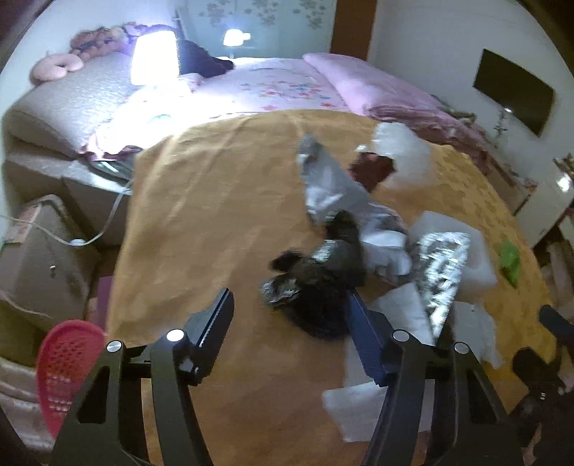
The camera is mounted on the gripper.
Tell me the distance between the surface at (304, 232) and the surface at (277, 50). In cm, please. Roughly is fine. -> roughly 358 cm
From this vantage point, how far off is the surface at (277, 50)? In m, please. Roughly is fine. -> roughly 2.41 m
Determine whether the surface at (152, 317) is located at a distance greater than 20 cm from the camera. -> no
